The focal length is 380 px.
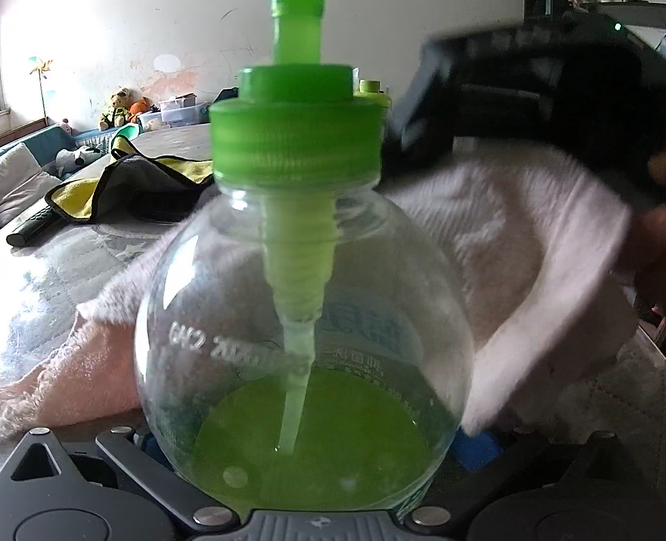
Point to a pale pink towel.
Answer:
[497, 226]

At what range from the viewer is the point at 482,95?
9.8 centimetres

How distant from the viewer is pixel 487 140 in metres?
0.111

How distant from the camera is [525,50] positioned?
86 mm

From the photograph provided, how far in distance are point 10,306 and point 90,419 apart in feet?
0.582

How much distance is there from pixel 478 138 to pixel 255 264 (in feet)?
0.278

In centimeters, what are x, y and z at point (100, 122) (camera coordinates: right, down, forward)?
(-171.1, -117.6, 225.7)

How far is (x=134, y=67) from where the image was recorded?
2.185 meters

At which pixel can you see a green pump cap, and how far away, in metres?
(296, 135), 0.070 metres

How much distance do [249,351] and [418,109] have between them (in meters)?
0.084

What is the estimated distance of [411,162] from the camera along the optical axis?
0.118 m

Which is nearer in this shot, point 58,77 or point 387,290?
point 387,290

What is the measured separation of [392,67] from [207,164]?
7.587 ft

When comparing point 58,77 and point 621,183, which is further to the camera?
point 58,77

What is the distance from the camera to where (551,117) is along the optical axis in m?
0.108

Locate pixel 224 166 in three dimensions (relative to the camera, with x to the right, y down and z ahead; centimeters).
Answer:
(-2.3, -2.3, 7.7)

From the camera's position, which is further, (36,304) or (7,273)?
(7,273)

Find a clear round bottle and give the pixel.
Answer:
(306,367)

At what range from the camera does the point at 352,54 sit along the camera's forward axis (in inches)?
90.87

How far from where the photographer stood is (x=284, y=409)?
77 millimetres
